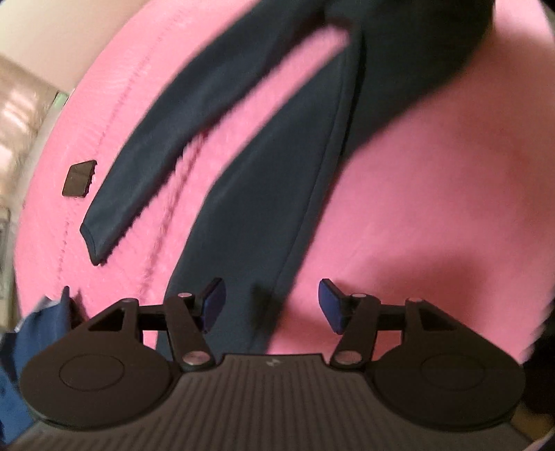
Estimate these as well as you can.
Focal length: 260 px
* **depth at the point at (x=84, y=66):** 794 mm
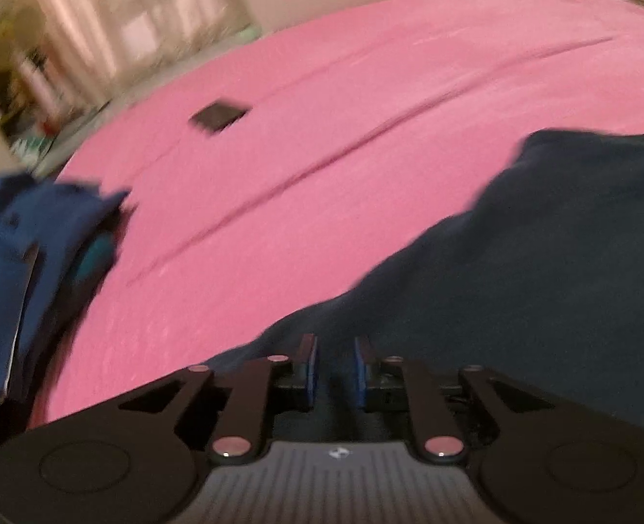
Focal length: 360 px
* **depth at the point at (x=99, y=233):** 372 mm
